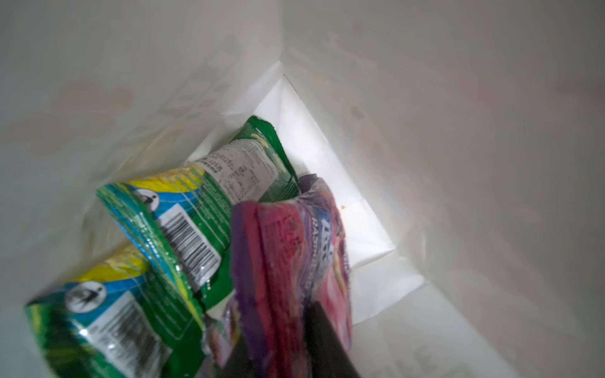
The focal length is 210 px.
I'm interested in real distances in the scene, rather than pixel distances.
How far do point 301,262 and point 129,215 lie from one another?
7.5 cm

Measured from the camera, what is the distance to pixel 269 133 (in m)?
0.169

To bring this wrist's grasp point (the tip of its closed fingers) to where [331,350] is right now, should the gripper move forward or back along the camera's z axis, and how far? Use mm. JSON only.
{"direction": "back", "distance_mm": 29}

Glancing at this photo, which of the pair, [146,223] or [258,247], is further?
[146,223]

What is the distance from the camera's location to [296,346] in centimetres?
6.9

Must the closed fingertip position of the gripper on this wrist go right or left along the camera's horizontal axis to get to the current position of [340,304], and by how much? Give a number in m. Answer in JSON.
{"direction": "right", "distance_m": 0.025}

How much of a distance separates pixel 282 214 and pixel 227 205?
0.046 m

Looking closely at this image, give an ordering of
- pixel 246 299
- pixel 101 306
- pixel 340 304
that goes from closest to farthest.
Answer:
pixel 246 299 < pixel 101 306 < pixel 340 304

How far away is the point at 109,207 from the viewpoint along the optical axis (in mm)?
90

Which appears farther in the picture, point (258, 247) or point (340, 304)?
point (340, 304)

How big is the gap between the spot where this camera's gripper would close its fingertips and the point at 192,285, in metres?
0.048

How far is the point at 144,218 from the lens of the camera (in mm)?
91

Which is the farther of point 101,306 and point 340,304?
point 340,304

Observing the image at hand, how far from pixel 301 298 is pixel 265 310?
0.018 metres

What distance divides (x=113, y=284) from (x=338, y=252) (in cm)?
10.8

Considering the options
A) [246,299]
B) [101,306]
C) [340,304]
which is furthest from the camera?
[340,304]

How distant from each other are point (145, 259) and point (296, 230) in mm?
76

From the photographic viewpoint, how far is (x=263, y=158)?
150mm

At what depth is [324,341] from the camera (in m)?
0.070

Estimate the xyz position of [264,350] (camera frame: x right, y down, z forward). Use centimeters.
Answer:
(-0.8, 4.4, 6.2)

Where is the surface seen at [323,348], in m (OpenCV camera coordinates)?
(0.010, 0.047, 0.067)

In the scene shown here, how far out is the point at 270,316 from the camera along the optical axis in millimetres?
66

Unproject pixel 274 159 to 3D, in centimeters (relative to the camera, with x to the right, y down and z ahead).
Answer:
(-1.3, -2.1, 15.9)

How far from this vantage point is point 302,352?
2.83 inches

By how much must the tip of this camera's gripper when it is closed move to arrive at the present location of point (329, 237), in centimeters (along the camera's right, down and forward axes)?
(1.9, -2.7, 1.6)

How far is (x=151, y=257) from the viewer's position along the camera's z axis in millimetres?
94
